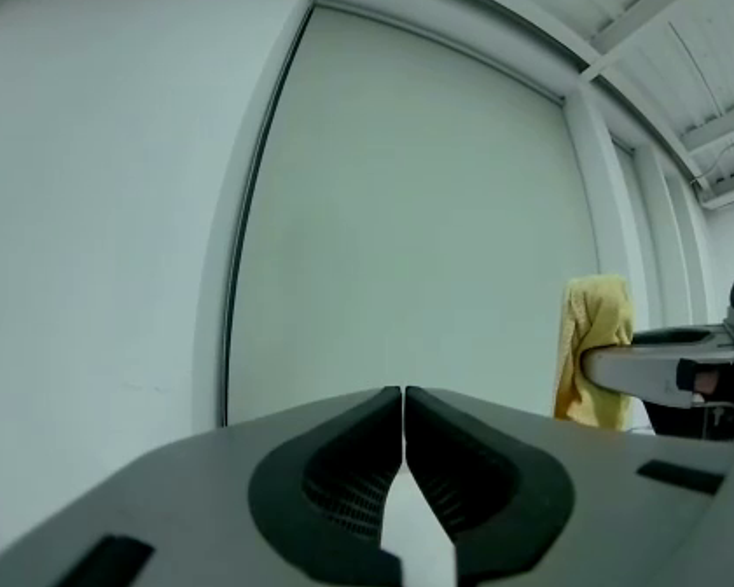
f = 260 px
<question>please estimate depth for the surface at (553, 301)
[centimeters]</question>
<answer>The surface at (553, 301) is at a depth of 95.5 cm.</answer>
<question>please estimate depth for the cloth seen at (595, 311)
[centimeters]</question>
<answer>The cloth seen at (595, 311) is at a depth of 14.2 cm.</answer>
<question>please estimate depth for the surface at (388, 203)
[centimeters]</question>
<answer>The surface at (388, 203) is at a depth of 80.6 cm.</answer>
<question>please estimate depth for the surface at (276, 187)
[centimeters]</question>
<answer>The surface at (276, 187) is at a depth of 72.7 cm.</answer>
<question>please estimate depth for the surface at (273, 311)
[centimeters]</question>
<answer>The surface at (273, 311) is at a depth of 69.4 cm.</answer>
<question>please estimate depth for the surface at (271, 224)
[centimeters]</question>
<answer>The surface at (271, 224) is at a depth of 71.5 cm.</answer>
